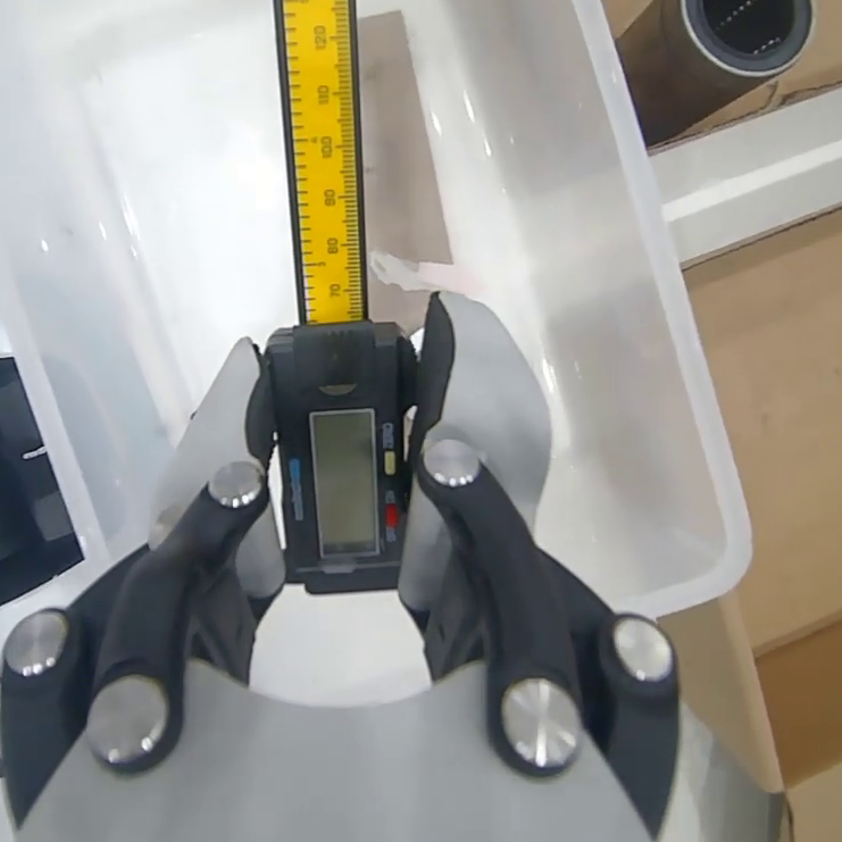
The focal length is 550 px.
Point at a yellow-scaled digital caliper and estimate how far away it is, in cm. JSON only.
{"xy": [313, 115], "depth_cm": 11.1}
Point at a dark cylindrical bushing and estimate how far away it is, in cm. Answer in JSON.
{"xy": [727, 31], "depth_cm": 19.6}
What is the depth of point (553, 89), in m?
0.183
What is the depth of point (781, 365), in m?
0.254
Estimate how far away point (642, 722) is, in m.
0.061
